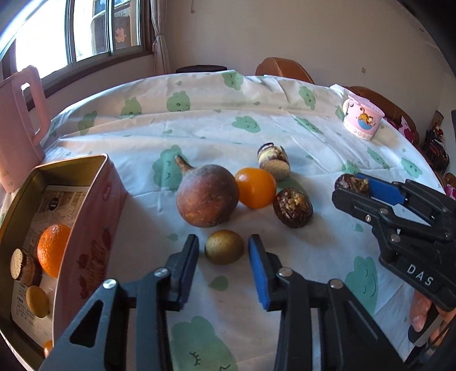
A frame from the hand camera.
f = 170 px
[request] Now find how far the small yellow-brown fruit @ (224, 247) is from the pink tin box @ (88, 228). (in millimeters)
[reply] around 96 millimetres
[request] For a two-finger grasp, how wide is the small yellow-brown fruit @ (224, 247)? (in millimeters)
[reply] around 26 millimetres
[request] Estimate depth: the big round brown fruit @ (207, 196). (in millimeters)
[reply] around 112 millimetres
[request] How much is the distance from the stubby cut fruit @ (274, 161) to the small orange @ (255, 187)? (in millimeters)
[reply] around 41 millimetres
